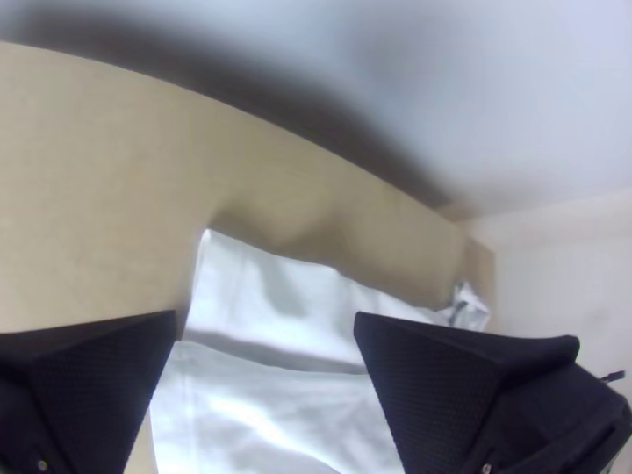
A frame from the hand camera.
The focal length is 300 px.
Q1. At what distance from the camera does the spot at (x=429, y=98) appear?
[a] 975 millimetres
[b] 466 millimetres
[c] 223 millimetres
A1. b

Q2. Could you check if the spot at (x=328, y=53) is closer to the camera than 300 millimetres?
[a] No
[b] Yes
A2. a

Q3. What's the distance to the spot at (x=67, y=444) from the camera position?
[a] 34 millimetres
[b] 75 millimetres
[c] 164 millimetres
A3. a

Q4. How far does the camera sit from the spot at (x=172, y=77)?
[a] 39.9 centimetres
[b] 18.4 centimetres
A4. a

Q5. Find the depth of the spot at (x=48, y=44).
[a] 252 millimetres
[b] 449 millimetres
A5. a

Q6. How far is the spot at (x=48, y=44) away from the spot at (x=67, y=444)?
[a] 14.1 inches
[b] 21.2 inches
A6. b

